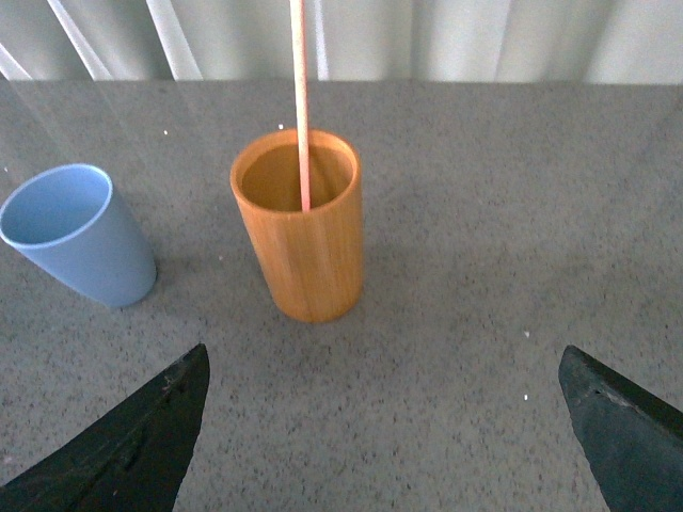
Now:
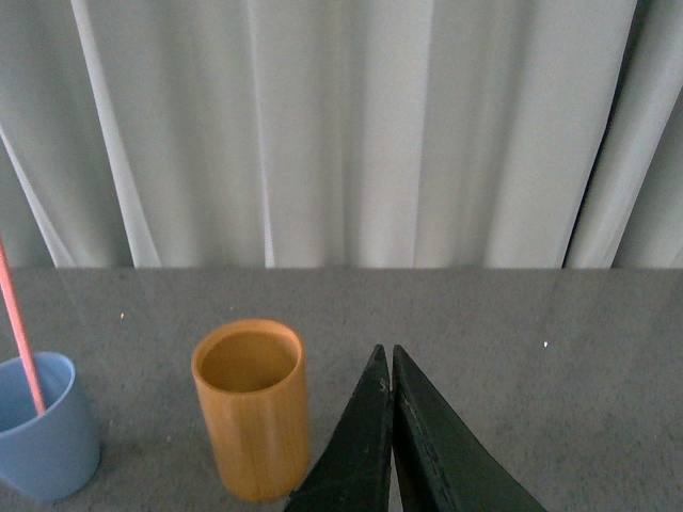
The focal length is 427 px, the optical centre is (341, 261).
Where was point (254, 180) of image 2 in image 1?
out of view
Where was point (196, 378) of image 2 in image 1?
[237, 194]
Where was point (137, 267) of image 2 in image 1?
[176, 79]
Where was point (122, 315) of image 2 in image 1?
[165, 132]
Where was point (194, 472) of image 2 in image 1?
[247, 290]
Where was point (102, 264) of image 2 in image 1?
[140, 75]
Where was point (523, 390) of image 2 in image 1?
[612, 229]
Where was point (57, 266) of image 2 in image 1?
[94, 78]
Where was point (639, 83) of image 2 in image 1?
out of view
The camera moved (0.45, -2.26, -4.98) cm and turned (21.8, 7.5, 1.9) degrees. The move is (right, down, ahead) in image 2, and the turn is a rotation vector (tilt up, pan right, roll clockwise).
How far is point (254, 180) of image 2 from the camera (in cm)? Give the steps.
Same point in image 1: out of view, so can't triangulate
Estimated depth: about 60.0 cm
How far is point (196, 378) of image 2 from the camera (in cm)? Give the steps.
Same point in image 1: (237, 194)
Lens distortion: small
Without the rotation = (237, 194) rotated by (-21.8, -7.5, -1.9) degrees = (173, 364)
Shift in x = 173 - 196 = -23 px
Pixels from centre = 173 - 341 = -168 px
Depth = (focal length * move right - pixels from centre * move ahead) / shift = (427 * 0.45 - (-168) * (-4.98)) / (-23) = (192.15 - 836.64) / (-23) = -644.49 / (-23) = 28.0 cm
